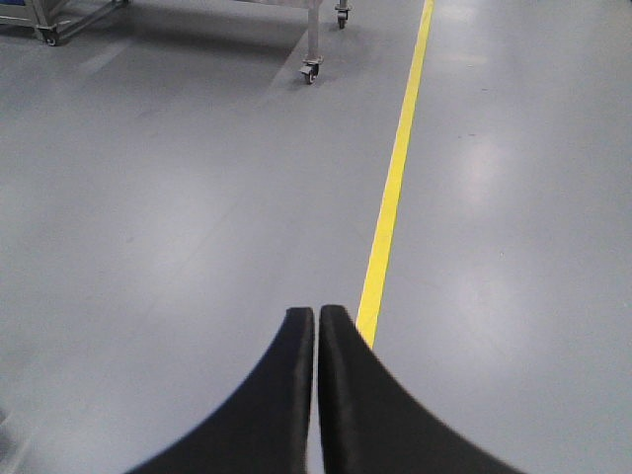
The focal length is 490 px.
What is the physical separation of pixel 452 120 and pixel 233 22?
1.543m

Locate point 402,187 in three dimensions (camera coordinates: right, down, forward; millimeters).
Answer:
(317, -124, 1770)

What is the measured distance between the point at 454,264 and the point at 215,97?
4.425 ft

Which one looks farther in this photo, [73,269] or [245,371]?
[73,269]

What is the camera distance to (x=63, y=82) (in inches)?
90.29

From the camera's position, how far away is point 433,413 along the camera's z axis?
1137mm

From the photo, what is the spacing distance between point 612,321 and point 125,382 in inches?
50.76

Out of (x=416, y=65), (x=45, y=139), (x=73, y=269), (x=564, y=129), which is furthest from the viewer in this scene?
(x=416, y=65)

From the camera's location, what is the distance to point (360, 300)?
1.375 m

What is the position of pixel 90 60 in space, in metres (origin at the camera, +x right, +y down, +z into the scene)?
(-1.135, -0.813, 2.481)

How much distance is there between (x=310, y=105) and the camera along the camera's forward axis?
86.79 inches

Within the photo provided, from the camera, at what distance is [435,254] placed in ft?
4.994

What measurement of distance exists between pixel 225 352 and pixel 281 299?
0.712ft

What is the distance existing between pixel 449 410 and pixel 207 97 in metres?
1.689

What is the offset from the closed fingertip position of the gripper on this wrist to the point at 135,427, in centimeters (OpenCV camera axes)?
(-39.9, 42.9, 97.5)

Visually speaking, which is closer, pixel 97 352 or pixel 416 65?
pixel 97 352

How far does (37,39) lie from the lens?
2.641 meters

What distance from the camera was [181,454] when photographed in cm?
6.1

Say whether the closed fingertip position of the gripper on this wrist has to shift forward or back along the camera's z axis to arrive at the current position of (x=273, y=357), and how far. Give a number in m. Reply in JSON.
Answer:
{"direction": "back", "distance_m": 0.031}

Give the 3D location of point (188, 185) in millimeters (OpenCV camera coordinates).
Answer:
(-454, -130, 1746)

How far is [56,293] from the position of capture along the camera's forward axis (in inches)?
53.90

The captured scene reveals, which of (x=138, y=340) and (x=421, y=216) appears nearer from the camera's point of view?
(x=138, y=340)

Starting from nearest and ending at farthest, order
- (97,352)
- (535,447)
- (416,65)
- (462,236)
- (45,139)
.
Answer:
1. (535,447)
2. (97,352)
3. (462,236)
4. (45,139)
5. (416,65)

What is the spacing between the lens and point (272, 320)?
1.319m

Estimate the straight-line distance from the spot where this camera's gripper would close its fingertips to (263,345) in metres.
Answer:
1.185

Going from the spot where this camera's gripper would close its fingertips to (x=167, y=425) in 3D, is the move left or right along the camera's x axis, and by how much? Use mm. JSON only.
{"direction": "left", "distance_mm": 331}

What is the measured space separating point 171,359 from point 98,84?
1598 millimetres
